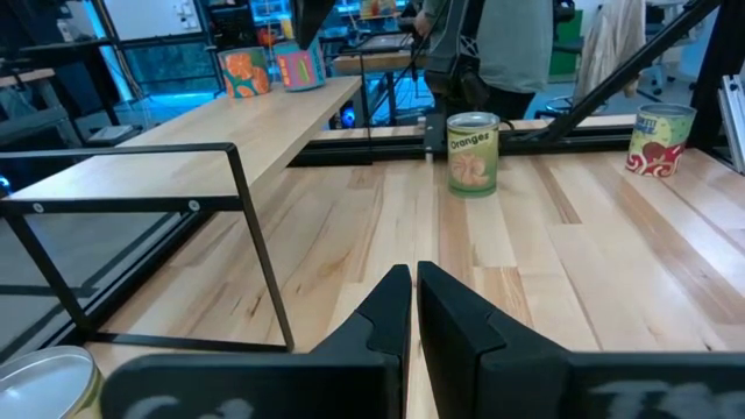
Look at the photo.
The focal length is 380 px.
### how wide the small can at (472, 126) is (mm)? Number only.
63

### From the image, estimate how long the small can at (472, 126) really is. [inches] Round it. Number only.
4

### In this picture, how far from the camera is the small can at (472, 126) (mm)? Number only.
477

